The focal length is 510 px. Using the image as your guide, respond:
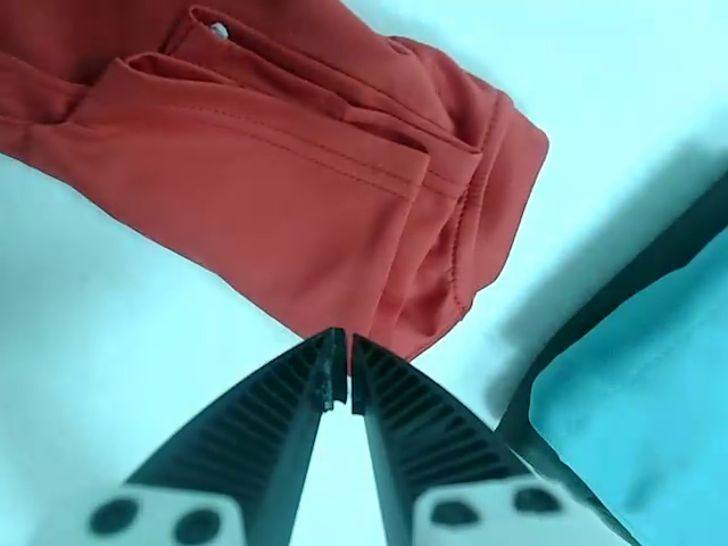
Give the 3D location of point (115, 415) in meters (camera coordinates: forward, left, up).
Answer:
(0.221, 0.111, -0.061)

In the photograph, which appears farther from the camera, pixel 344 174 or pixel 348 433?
pixel 348 433

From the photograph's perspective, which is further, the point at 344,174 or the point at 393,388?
the point at 344,174

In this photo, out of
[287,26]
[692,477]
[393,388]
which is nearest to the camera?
[393,388]

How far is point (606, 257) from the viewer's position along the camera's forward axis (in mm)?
213

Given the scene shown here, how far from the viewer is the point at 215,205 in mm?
176

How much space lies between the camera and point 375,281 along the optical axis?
0.181 m

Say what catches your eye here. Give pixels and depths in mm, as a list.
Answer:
- red shirt [251,171]: 175 mm
- teal shirt [648,411]: 191 mm

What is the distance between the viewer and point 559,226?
208 mm

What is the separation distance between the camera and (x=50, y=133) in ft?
0.566

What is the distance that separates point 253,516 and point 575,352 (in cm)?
15.3

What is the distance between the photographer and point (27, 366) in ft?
0.692

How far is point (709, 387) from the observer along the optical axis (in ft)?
0.616

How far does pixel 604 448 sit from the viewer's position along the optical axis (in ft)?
0.649

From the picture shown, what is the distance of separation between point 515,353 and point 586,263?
4.8 cm

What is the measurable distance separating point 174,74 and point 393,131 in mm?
75

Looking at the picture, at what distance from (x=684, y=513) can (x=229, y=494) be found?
213 mm

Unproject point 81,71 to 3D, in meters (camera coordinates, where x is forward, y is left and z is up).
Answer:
(0.174, 0.099, 0.069)
